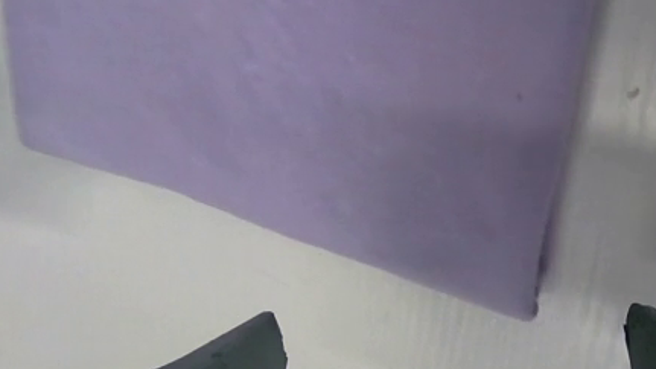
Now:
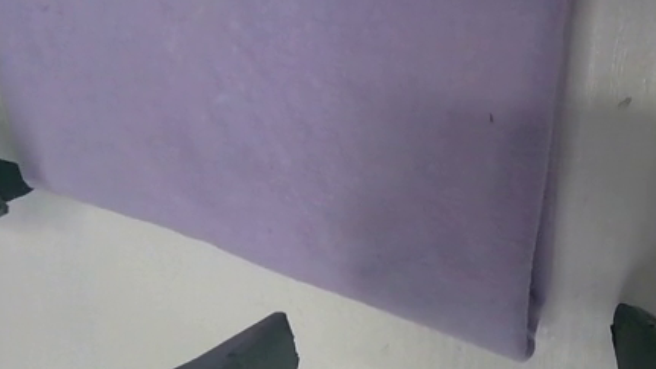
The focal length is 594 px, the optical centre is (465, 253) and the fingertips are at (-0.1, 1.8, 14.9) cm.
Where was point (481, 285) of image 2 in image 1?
[494, 249]
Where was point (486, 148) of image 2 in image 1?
[510, 124]
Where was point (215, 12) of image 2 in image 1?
out of view
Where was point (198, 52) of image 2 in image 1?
[232, 23]
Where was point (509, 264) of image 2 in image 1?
[523, 228]
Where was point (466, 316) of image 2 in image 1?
[477, 277]
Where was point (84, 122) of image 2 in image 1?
[99, 85]
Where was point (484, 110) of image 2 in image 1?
[512, 89]
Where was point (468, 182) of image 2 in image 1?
[491, 154]
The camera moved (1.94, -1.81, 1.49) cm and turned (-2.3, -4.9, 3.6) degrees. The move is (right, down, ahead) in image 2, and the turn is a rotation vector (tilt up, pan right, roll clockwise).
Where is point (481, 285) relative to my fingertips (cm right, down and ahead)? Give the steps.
In image 1: (494, 249)
Lens distortion: small
Without the rotation = (494, 249) rotated by (2.3, 4.9, -3.6) degrees = (544, 222)
Parallax in x = 544 - 481 = 63 px
Pixels from centre = 544 - 465 = 79 px
Depth = (focal length * move right - pixels from centre * move ahead) / parallax = (594 * 1.94 - 79 * 1.49) / 63 = (1152.36 - 117.71) / 63 = 1034.65 / 63 = 16.4 cm
Right of the camera = (x - centre x) * depth / focal length = (481 - 465) * 16.4 / 594 = 0.4 cm
Down from the camera = (y - centre y) * depth / focal length = (285 - 253) * 16.4 / 594 = 0.9 cm
From the fingertips = (right, down, depth) - fingertips = (0.4, 0.9, 16.4) - (-0.1, 1.8, 14.9) = (0.5, -0.9, 1.5) cm
Between the fingers? no
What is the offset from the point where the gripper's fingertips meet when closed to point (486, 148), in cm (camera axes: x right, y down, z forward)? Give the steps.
In image 1: (510, 124)
Lens distortion: small
Without the rotation = (510, 124) rotated by (2.3, 4.9, -3.6) degrees = (553, 93)
Parallax in x = 553 - 486 = 67 px
Pixels from centre = 553 - 465 = 88 px
Depth = (focal length * move right - pixels from centre * move ahead) / parallax = (594 * 1.94 - 88 * 1.49) / 67 = (1152.36 - 131.12) / 67 = 1021.24 / 67 = 15.2 cm
Right of the camera = (x - centre x) * depth / focal length = (486 - 465) * 15.2 / 594 = 0.5 cm
Down from the camera = (y - centre y) * depth / focal length = (148 - 253) * 15.2 / 594 = -2.7 cm
From the fingertips = (right, down, depth) - fingertips = (0.5, -2.7, 15.2) - (-0.1, 1.8, 14.9) = (0.6, -4.5, 0.3) cm
Between the fingers? no
